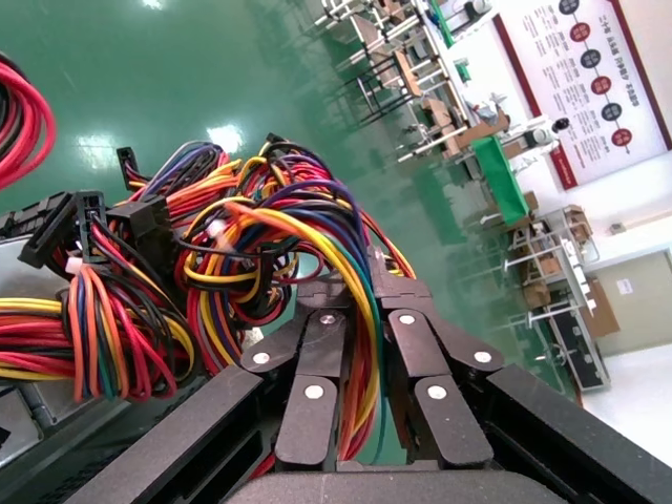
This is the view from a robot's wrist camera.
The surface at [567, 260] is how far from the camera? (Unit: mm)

5927 mm.

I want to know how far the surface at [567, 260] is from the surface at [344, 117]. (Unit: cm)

396.2 cm.

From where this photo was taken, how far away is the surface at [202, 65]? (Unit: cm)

216.3 cm.

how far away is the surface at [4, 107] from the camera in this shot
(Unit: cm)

9.7 cm.

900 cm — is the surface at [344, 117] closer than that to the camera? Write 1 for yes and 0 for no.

1

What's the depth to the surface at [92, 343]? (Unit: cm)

11.9 cm.

